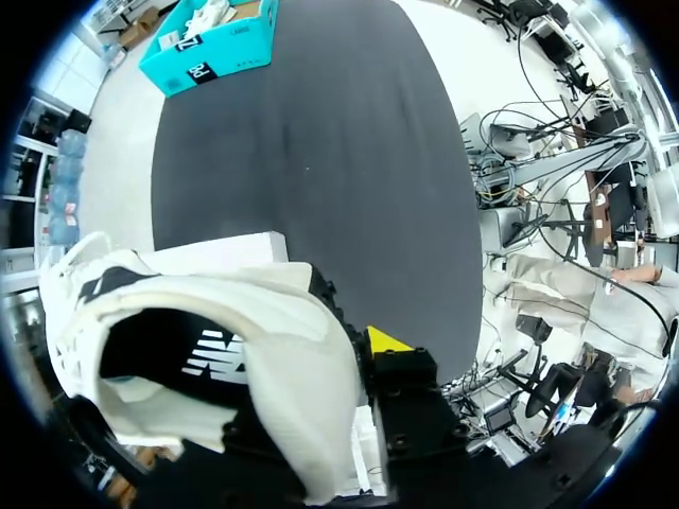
What's the distance to the shoe at pixel (265, 308) from the camera position? Use m.
Answer: The photo places the shoe at pixel (265, 308) at a depth of 0.078 metres.
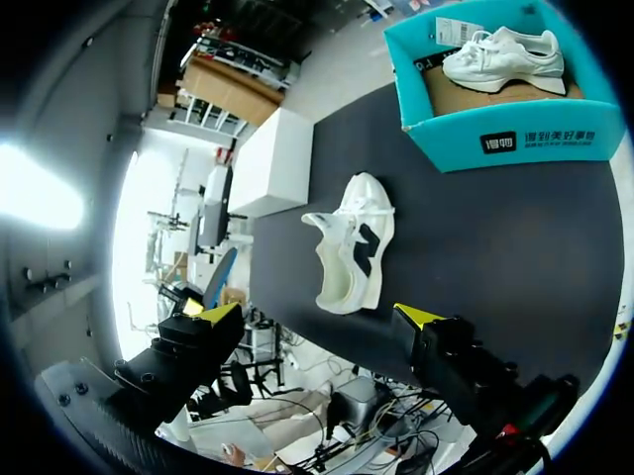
What's the distance to the shoe at pixel (352, 253) from the camera position? Use m.
Answer: The photo places the shoe at pixel (352, 253) at a depth of 0.362 metres.
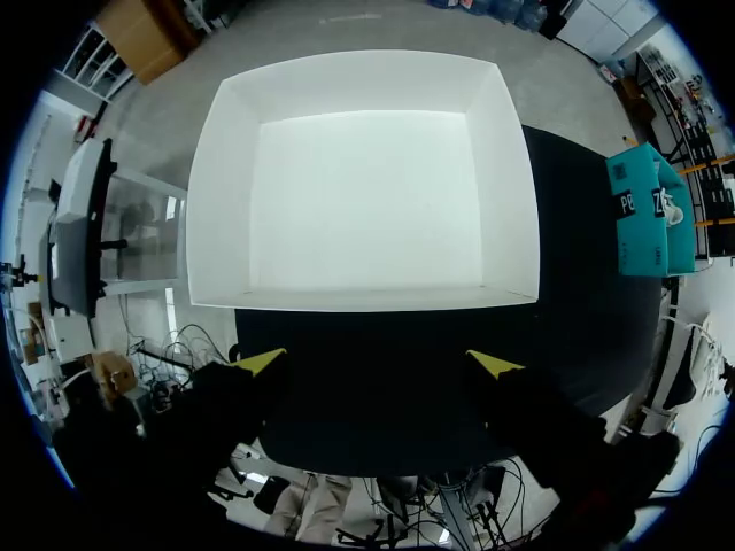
What's the distance to the mat at pixel (379, 396) from the camera position? Use m.
Answer: The photo places the mat at pixel (379, 396) at a depth of 0.351 metres.
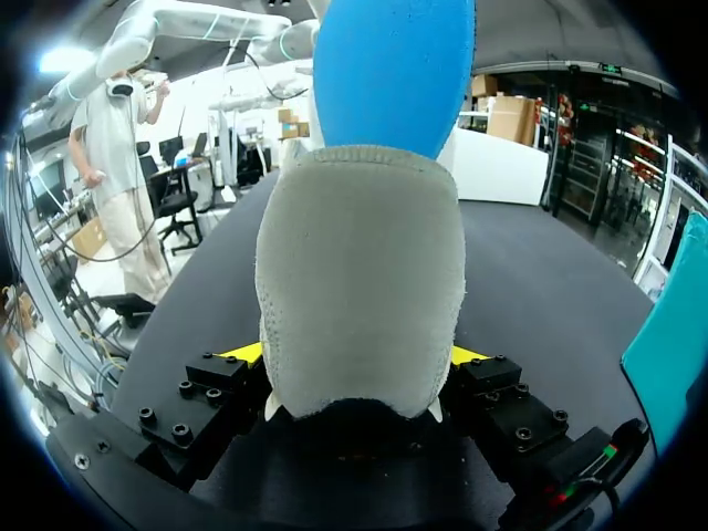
What's the distance to the spot at pixel (472, 111) from the camera position? Use m.
Answer: The photo places the spot at pixel (472, 111) at a depth of 3.773 metres.
